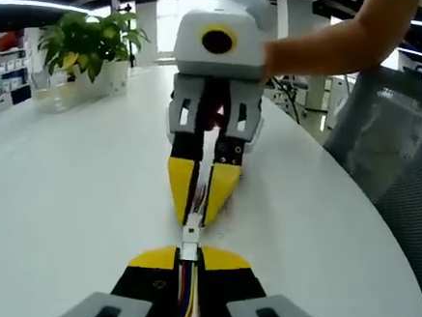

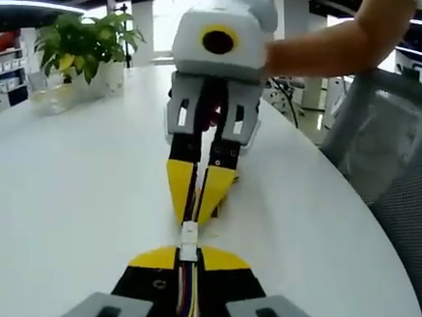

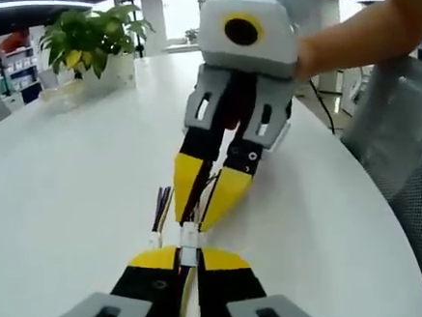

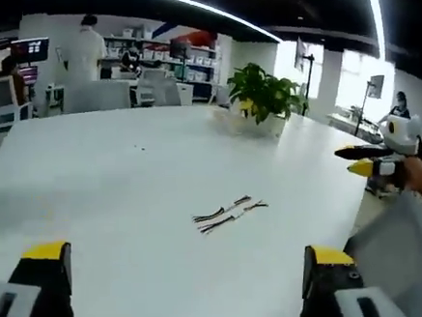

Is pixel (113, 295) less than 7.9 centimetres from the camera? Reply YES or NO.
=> NO
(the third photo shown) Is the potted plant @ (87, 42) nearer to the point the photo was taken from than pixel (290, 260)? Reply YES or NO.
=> NO
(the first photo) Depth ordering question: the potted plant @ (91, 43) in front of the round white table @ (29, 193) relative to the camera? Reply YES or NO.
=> NO
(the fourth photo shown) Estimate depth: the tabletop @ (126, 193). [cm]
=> I'd say 40.0 centimetres.
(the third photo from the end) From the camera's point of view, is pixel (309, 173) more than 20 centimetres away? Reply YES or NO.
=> YES
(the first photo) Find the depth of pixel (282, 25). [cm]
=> That's 393.5 centimetres.
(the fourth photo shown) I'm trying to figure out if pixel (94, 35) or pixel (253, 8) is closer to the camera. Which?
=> Pixel (94, 35) is the nearer one.
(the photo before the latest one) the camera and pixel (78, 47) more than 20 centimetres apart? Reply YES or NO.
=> YES
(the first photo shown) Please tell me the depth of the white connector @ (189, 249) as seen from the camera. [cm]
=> Roughly 11.5 centimetres from the viewpoint.
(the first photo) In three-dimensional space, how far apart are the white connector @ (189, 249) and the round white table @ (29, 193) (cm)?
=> About 22.3 centimetres.
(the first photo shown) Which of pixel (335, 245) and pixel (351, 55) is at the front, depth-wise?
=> Pixel (335, 245) is the nearer one.
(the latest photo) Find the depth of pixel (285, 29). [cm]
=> 448.5 centimetres.
